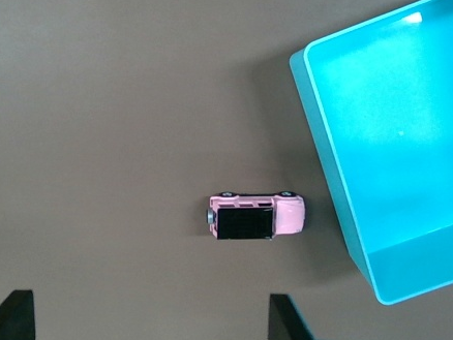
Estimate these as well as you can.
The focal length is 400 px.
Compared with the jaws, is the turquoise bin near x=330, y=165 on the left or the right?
right

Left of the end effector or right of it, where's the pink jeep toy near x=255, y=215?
right

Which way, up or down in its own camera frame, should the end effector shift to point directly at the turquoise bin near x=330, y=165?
up

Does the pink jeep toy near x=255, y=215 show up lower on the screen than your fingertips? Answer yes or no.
no

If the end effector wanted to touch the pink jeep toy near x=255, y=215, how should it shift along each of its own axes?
right 10.8 cm, down 5.6 cm and forward 33.5 cm

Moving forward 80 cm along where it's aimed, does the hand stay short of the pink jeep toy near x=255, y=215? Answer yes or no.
no

